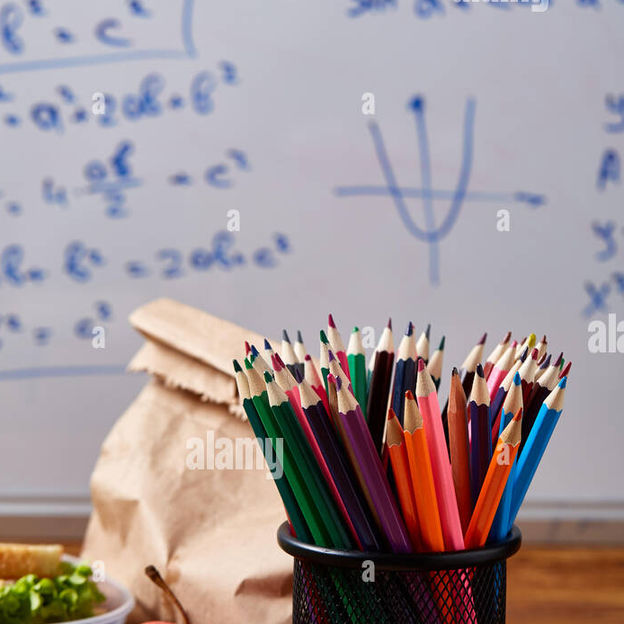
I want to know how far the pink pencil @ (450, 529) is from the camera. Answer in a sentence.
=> That's 26 inches.
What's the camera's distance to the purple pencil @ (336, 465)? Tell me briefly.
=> Around 25 inches.
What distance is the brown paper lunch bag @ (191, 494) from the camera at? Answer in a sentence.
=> I'd estimate 32 inches.
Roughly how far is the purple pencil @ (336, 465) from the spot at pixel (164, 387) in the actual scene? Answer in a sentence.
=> My estimate is 9 inches.
